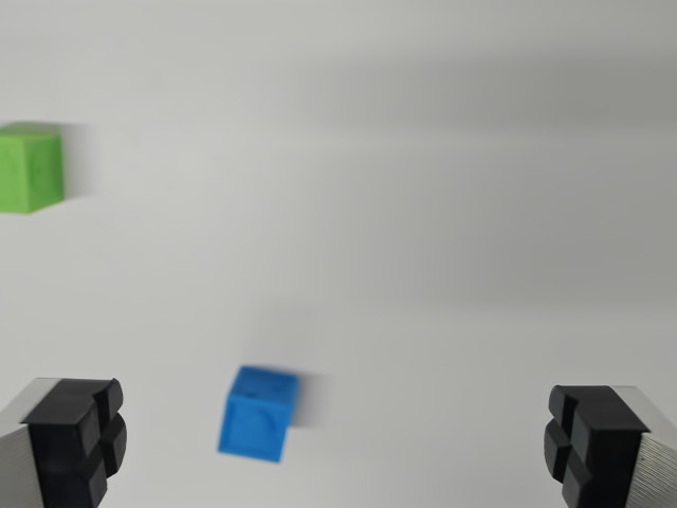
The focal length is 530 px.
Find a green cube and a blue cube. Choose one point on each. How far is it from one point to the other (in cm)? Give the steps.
Green cube: pixel (30, 167), depth ≈ 39.0 cm
Blue cube: pixel (257, 413), depth ≈ 43.7 cm
Difference across the image ≈ 24.7 cm
Depth difference = 43.7 - 39.0 = 4.7 cm
Straight-line distance = √(difference across the image² + depth difference²) = √(24.7² + 4.7²) = 25.1 cm
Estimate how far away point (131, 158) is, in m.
0.432
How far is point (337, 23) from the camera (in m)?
0.405
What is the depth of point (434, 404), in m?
0.490
